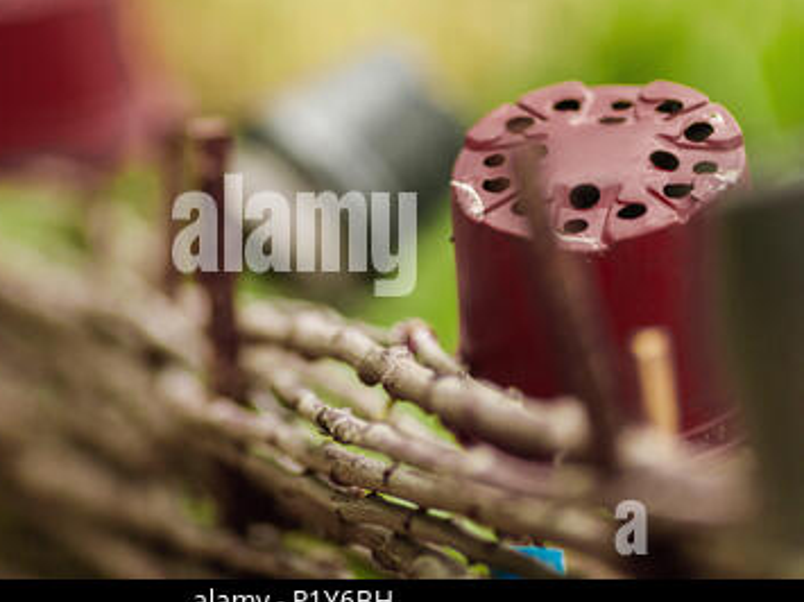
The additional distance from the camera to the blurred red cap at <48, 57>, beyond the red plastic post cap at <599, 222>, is 39.9cm.
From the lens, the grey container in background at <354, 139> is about 101.3cm away.
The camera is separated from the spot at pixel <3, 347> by 105.3cm.
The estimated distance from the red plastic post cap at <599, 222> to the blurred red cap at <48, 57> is 47.1cm.
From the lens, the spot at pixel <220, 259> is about 72.5cm away.
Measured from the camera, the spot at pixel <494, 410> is 61.1cm away.
